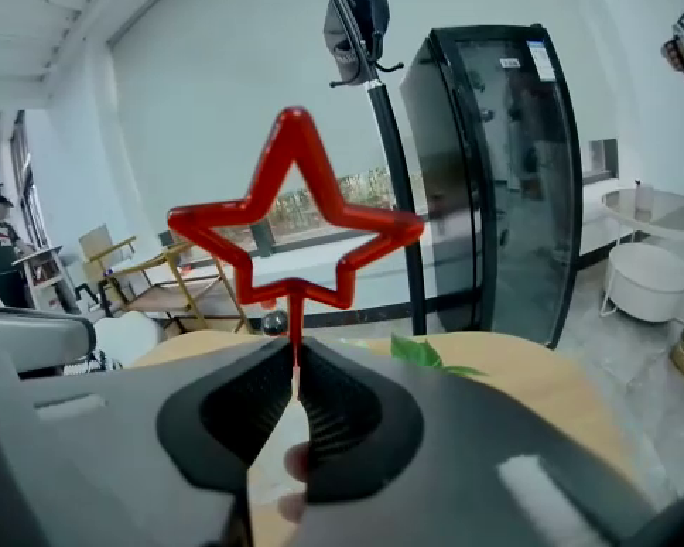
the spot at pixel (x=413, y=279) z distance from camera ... 64.8 centimetres
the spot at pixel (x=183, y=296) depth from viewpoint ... 82.6 centimetres
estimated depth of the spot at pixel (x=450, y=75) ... 32.9 centimetres
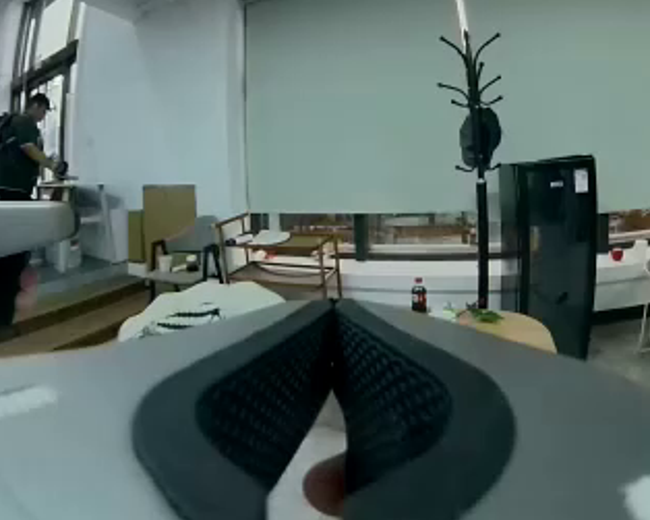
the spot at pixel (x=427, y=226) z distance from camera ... 203.3 centimetres
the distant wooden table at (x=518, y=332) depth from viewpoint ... 104.1 centimetres
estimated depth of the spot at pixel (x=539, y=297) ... 131.3 centimetres
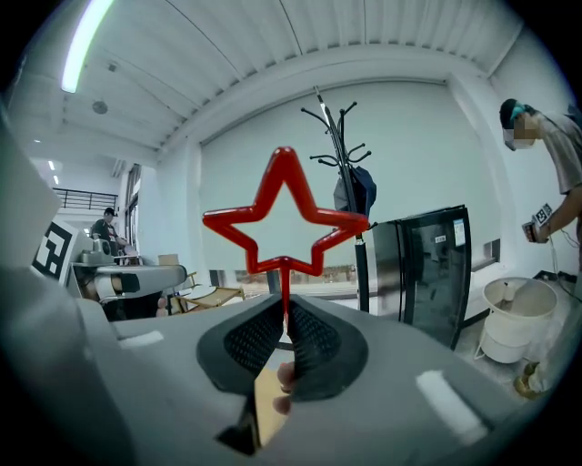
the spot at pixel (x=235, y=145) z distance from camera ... 138.0 centimetres
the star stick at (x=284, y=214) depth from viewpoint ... 119.3 centimetres
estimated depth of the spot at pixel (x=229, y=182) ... 139.2 centimetres
